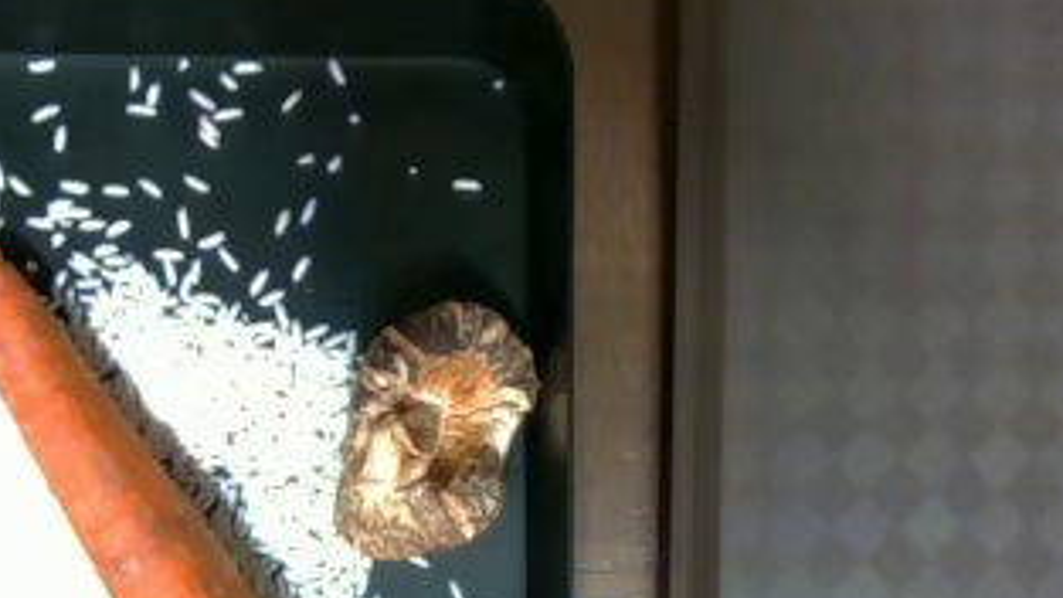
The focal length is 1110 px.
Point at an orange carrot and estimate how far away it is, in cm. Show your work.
Location: (171, 579)
Edges: (68, 523), (161, 467)
Span in the image = √((161 − 68)² + (523 − 467)²) = 109 px
Actual span ≈ 2.5 cm
Depth = focal length × actual span ÷ span in the image = 1110 × 2.5 ÷ 109 = 25.5 cm
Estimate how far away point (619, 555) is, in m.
0.286
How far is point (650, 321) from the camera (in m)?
0.283
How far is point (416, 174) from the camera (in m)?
0.277
